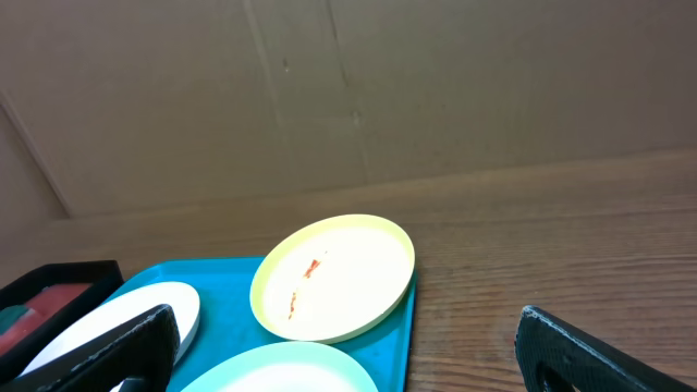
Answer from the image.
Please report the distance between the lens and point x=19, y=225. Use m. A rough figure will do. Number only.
0.87
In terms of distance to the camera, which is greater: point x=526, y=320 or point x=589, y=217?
point x=589, y=217
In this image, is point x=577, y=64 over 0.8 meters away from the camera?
no
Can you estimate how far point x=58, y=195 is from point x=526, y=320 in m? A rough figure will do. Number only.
1.13
